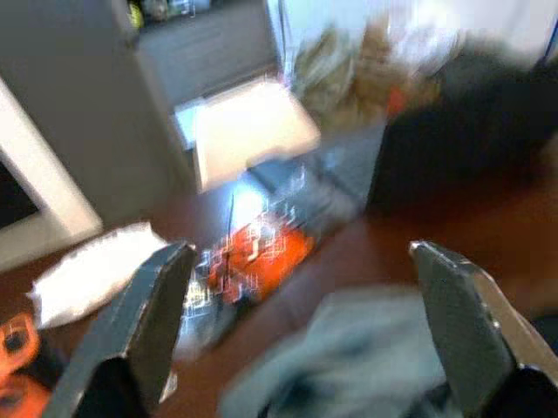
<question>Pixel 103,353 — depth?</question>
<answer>Approx. 66 mm.</answer>
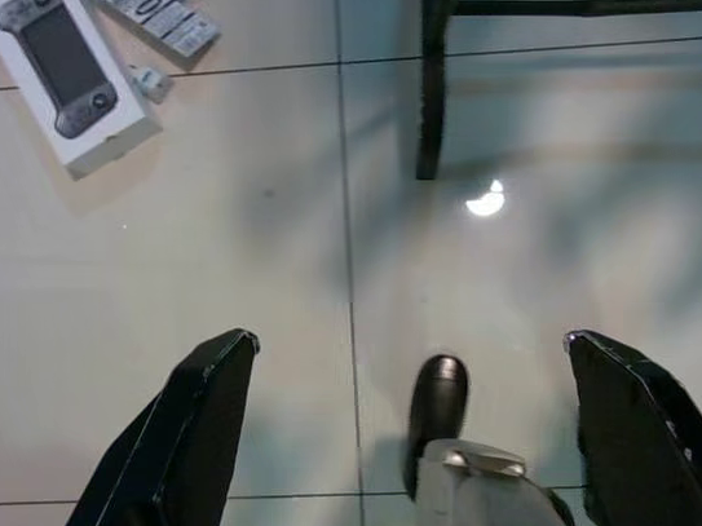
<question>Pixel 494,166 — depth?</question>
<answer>Approx. 673 mm.</answer>
